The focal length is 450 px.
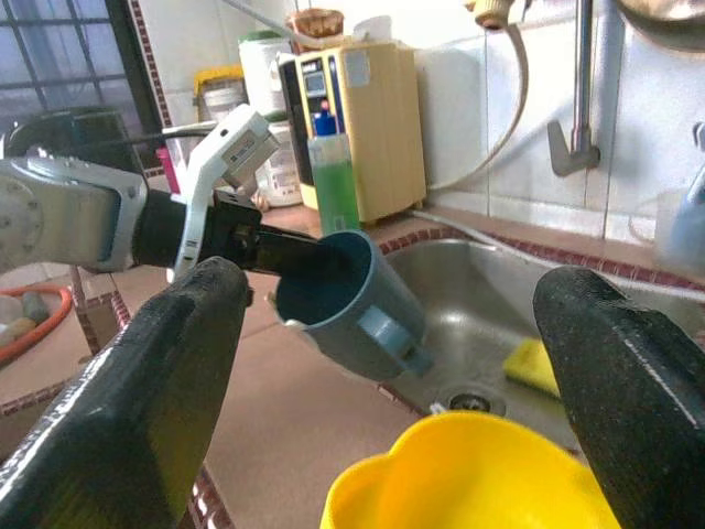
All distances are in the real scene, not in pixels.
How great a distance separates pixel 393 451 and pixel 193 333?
5.79 inches

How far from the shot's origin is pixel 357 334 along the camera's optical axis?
27.1 centimetres

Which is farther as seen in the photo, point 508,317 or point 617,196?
point 508,317

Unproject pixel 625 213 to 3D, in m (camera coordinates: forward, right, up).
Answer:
(0.562, 0.348, 0.060)

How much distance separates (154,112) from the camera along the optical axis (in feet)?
3.67

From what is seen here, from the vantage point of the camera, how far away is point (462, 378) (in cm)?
61.5

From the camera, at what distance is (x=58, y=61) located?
107.5 cm

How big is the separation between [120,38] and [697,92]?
115.4 centimetres

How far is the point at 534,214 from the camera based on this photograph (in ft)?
2.20

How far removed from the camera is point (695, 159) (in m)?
0.48

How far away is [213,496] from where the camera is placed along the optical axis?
0.29 m

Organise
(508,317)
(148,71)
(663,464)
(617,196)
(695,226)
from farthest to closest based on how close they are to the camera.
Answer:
1. (148,71)
2. (508,317)
3. (617,196)
4. (695,226)
5. (663,464)

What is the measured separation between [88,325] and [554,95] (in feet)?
2.39

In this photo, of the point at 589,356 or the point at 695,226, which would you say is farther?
the point at 695,226

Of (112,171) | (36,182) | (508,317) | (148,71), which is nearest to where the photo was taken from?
(36,182)

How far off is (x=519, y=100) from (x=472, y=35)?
168 millimetres

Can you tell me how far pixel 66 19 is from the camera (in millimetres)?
1061

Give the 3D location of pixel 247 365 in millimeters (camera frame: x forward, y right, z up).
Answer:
(431, -103, -103)

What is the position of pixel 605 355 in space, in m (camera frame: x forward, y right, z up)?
(0.072, 0.041, -0.016)

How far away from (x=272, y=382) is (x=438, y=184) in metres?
0.53

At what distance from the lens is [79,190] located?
0.735 ft

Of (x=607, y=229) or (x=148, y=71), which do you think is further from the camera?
(x=148, y=71)

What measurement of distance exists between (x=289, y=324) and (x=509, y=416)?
375 millimetres
